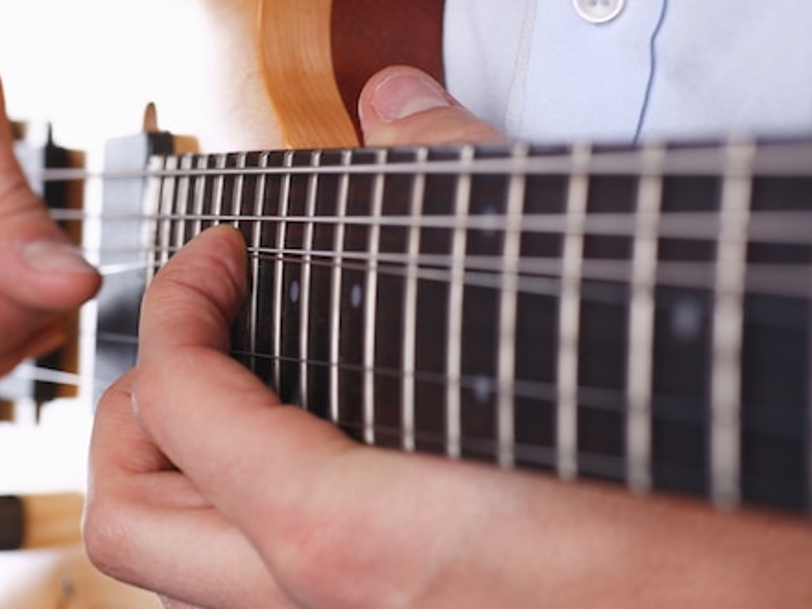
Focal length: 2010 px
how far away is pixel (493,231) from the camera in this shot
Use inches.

11.7

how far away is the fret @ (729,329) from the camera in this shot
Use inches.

10.6

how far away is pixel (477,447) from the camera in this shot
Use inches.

11.8

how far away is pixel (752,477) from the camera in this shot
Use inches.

10.6

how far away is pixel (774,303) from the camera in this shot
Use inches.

10.4

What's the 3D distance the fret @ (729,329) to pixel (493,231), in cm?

4.2

